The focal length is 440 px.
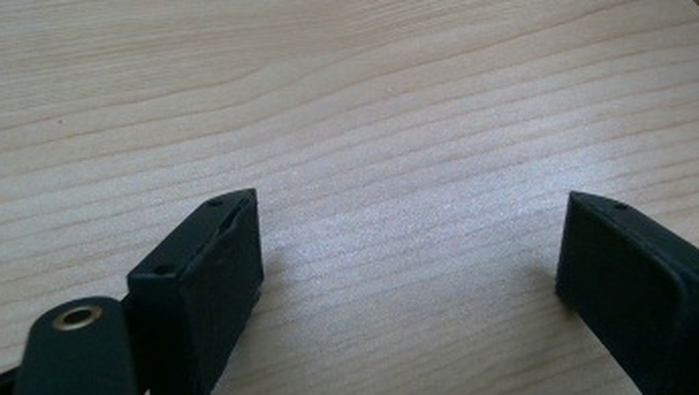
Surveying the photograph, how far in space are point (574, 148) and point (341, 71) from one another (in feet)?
0.239

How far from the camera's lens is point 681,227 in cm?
10.8

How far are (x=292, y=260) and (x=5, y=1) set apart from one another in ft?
0.479

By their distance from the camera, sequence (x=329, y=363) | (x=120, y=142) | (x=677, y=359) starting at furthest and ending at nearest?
(x=120, y=142)
(x=329, y=363)
(x=677, y=359)

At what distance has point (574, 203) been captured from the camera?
84 millimetres

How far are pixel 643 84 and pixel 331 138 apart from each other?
9.8cm

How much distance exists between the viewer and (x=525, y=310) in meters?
0.100

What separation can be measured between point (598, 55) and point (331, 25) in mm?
88

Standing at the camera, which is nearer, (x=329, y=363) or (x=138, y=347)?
(x=138, y=347)

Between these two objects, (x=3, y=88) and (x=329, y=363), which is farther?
(x=3, y=88)

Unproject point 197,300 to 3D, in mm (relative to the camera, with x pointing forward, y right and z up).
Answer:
(67, -23, -15)

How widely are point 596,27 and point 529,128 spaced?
2.08 inches

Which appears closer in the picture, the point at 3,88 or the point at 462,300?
the point at 462,300

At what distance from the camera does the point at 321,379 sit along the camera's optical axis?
9.5cm

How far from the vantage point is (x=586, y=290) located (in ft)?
0.266

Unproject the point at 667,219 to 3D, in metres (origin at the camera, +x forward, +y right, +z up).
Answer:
(0.110, 0.082, -0.006)

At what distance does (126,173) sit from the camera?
0.403 ft

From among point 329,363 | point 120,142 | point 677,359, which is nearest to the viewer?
point 677,359

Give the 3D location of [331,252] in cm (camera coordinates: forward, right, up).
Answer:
(10.9, -0.4, -1.3)

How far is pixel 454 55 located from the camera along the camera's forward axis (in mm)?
140

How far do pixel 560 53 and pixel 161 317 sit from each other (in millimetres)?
137

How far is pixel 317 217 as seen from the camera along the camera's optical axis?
4.49 inches

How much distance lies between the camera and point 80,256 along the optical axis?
111 millimetres
